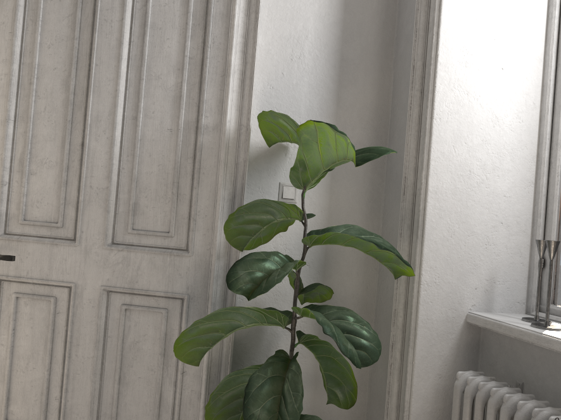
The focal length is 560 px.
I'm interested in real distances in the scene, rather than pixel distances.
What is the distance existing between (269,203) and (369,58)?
84cm

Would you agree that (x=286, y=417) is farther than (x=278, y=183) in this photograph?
No

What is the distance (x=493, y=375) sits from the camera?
80.5 inches

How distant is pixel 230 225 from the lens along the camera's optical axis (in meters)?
2.12

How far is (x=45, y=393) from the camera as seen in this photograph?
233 centimetres

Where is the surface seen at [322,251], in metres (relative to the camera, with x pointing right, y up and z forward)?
(0.17, -0.18, 2.35)

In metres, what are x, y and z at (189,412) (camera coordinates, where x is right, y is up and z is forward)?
(-0.36, -0.81, 2.23)

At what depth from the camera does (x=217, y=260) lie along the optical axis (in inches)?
87.8

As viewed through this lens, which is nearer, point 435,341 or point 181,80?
point 435,341

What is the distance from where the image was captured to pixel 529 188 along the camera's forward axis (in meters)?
2.19

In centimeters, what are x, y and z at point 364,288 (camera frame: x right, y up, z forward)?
(36, -34, 240)

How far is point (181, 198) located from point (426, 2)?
48.3 inches

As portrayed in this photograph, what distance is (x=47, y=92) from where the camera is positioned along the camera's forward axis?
2.40 m

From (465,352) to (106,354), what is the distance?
4.70ft

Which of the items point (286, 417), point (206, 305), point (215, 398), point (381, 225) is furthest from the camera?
point (381, 225)

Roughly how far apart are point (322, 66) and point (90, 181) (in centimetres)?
108

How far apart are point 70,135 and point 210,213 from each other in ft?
2.30

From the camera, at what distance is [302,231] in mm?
2332

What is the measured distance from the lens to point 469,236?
83.4 inches

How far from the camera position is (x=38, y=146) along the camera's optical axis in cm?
239

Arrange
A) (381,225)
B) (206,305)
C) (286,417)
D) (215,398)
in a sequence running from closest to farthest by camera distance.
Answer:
1. (286,417)
2. (215,398)
3. (206,305)
4. (381,225)

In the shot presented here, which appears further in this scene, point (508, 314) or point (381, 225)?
point (381, 225)

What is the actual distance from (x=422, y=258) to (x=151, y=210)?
3.60 ft
